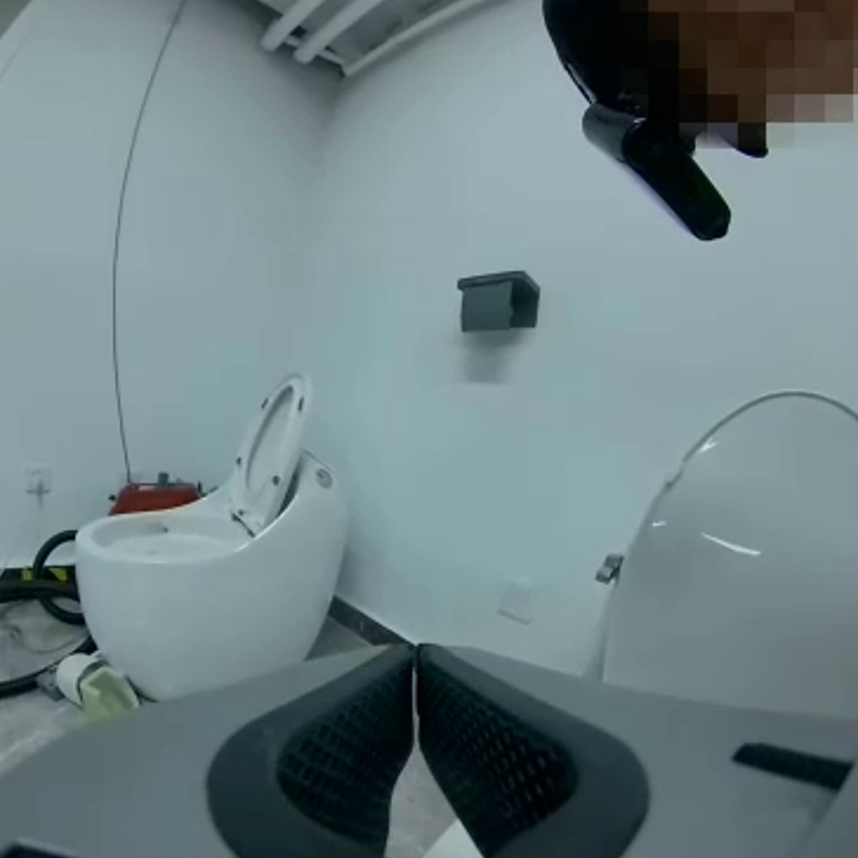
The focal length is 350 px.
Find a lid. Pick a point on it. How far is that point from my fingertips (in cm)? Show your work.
Where the fingertips would meet: pixel (437, 636), depth ≈ 11.0 cm
Lid: pixel (260, 439), depth ≈ 102.9 cm
Forward = object depth - fingertip depth = 102.9 - 11.0 = 91.9 cm
Right of the fingertips ≈ -47.1 cm
Down from the fingertips ≈ -15.6 cm
Total distance = sqrt(forward^2 + right^2 + down^2) = sqrt(91.9^2 + (-47.1)^2 + (-15.6)^2) = 104.4 cm
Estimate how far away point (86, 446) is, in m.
1.062
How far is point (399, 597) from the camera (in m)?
1.113
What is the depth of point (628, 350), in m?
0.699
